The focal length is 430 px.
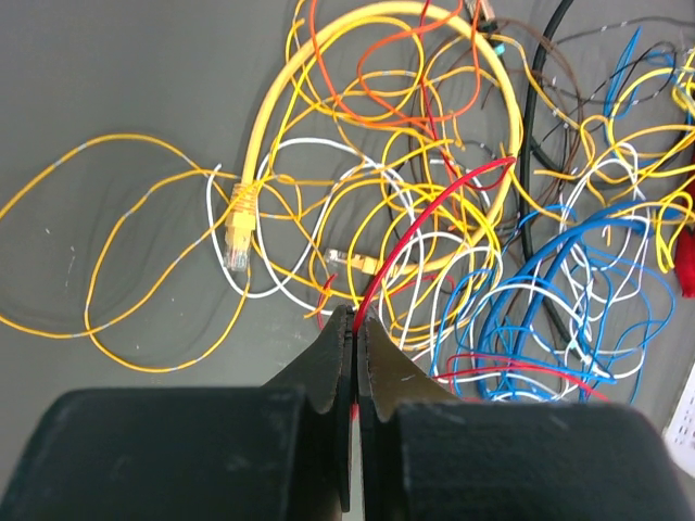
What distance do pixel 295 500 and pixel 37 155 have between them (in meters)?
0.209

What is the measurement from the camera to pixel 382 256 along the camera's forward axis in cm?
25.8

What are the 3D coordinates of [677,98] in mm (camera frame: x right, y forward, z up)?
(298, 385, 150)

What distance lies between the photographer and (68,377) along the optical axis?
0.198 m

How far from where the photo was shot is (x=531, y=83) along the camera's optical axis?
0.297 m

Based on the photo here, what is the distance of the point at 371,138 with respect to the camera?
255 mm

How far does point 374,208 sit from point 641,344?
0.321 metres

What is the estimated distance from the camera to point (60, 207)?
190mm

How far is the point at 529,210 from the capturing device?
310 millimetres

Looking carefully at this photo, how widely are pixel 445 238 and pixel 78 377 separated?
220 mm

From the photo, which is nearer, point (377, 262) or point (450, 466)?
point (450, 466)

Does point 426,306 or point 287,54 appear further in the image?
point 426,306

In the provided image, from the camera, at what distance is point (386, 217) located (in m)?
0.263

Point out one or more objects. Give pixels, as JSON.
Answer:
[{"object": "red cable", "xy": [422, 218]}]

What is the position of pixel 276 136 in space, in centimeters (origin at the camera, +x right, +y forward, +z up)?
(-4.1, 22.9, 6.8)

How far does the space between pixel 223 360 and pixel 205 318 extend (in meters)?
0.026

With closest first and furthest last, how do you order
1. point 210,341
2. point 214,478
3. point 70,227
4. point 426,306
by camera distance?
point 214,478 → point 70,227 → point 210,341 → point 426,306

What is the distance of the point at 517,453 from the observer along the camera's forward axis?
0.031 m
